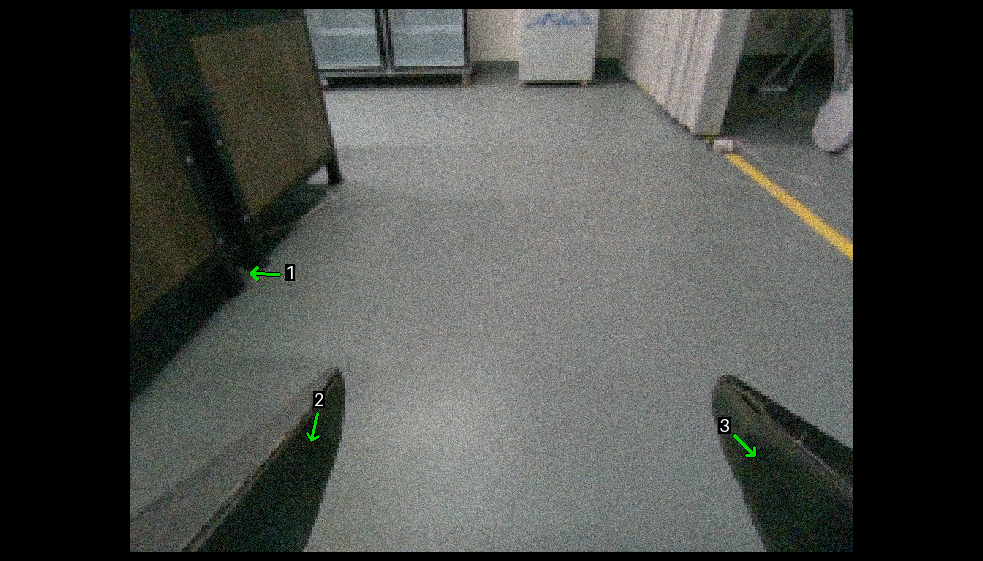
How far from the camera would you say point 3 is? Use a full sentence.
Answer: Point 3 is at a depth of 8.5 centimeters.
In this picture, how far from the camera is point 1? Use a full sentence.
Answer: Point 1 is at a depth of 121.0 centimeters.
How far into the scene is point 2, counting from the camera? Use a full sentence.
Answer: The distance from the camera to point 2 comes out to 8.2 centimeters.
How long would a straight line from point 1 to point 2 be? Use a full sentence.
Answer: The 3D distance between point 1 and point 2 comes to 128.7 centimeters.
